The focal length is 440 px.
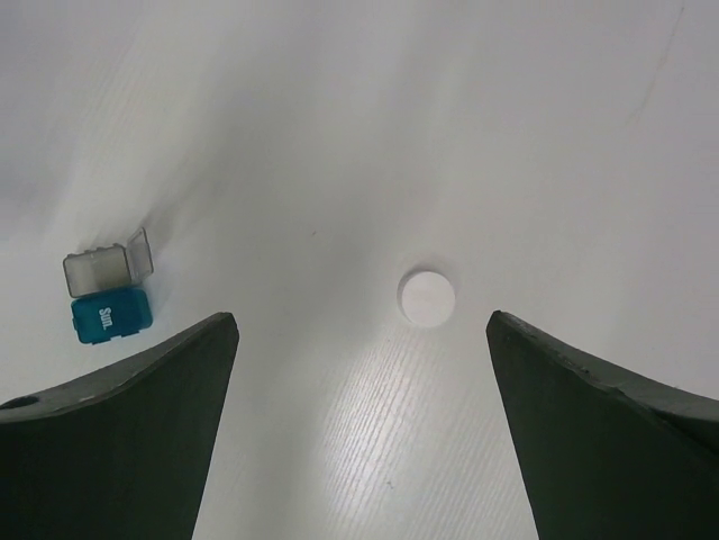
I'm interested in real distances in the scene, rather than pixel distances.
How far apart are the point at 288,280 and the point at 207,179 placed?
9.0 cm

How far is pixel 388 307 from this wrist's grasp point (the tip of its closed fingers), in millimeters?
164

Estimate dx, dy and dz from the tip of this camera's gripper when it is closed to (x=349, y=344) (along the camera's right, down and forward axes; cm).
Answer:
(-0.9, 3.3, 15.9)

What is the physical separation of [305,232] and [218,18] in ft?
0.543

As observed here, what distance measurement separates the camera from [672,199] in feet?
1.118

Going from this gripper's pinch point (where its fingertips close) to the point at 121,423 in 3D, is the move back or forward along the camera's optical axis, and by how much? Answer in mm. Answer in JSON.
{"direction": "back", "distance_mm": 69}

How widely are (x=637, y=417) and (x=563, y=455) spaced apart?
3.1cm

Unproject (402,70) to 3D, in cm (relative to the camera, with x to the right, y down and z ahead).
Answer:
(2.8, -14.9, 32.3)

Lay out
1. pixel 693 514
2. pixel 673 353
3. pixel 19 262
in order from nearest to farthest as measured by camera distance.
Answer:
pixel 693 514
pixel 19 262
pixel 673 353

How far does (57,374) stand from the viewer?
28.7cm

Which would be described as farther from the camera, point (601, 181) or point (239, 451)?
point (601, 181)

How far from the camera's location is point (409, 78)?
32.3 centimetres

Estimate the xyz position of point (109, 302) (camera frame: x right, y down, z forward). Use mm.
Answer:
(-160, 18, 273)

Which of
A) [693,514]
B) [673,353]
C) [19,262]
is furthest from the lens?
[673,353]

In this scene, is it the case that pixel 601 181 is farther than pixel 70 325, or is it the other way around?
pixel 601 181

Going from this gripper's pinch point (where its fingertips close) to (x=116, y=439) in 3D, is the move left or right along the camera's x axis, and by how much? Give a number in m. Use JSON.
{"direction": "left", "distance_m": 0.044}

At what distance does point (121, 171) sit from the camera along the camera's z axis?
298 mm

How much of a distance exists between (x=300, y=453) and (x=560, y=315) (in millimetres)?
212

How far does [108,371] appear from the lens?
9.4cm

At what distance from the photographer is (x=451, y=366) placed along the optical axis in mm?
315

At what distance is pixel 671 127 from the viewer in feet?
1.127

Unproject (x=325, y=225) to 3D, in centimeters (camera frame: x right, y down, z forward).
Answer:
(-2.8, -3.3, 31.1)

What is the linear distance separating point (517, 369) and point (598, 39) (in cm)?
33.2

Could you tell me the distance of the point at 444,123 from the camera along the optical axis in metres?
0.323

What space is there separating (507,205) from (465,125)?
6.7cm

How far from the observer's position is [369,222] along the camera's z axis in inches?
12.35

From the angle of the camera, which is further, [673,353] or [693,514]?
[673,353]
